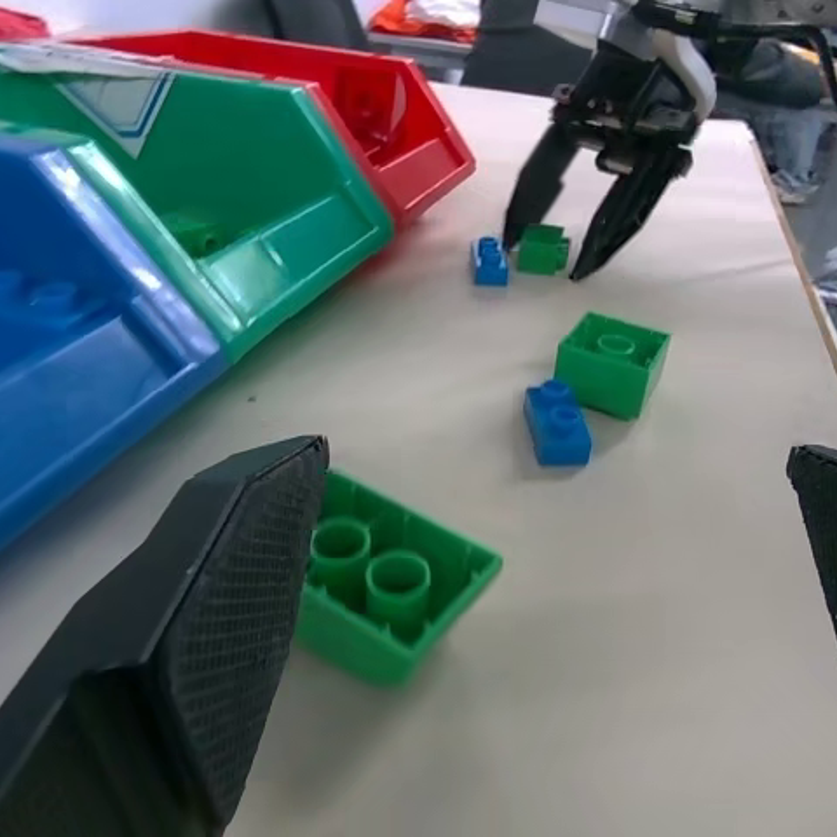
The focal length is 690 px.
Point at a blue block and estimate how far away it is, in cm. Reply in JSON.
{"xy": [557, 422], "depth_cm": 21.3}
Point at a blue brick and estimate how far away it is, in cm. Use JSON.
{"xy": [487, 260], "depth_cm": 32.2}
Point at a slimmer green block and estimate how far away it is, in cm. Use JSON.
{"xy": [611, 358], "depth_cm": 23.6}
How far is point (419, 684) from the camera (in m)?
0.15
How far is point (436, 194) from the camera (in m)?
0.34
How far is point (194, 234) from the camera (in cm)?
26.9
